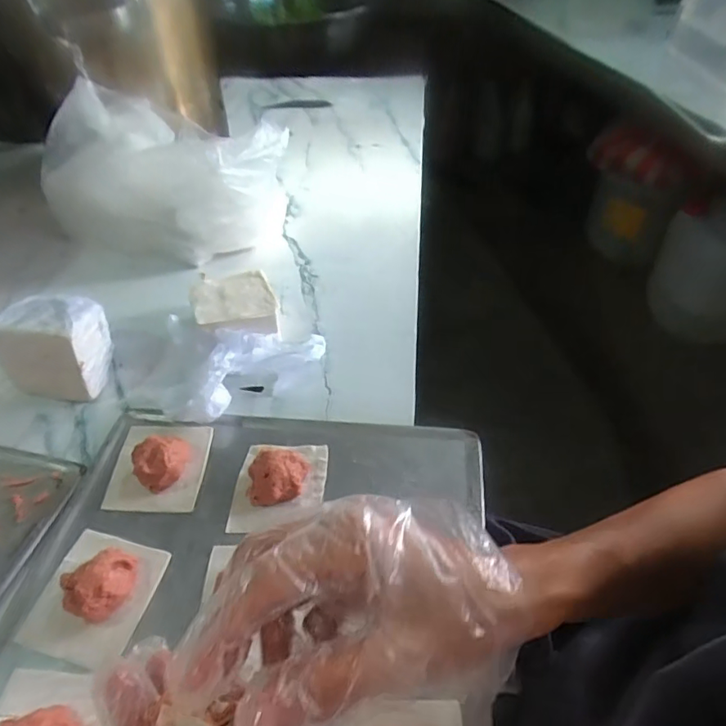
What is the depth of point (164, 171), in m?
0.578
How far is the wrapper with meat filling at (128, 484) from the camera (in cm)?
44.4
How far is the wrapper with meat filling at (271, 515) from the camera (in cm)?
42.4
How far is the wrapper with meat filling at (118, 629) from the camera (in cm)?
36.7
